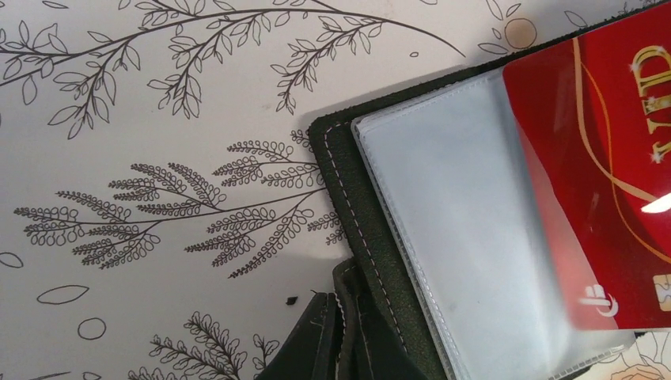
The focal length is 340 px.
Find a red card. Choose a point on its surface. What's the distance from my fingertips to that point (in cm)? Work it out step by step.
Where the fingertips would meet: at (343, 313), depth ~ 9.5 cm
Red card: at (588, 87), depth ~ 9.1 cm
Forward = object depth - fingertip depth = 9.1 - 9.5 = -0.4 cm
Right of the fingertips ~ 6.6 cm
Down from the fingertips ~ -6.2 cm
Distance = sqrt(forward**2 + right**2 + down**2) = sqrt((-0.4)**2 + 6.6**2 + (-6.2)**2) = 9.1 cm
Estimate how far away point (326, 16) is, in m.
0.104
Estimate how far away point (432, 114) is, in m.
0.100
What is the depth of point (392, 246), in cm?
9.7
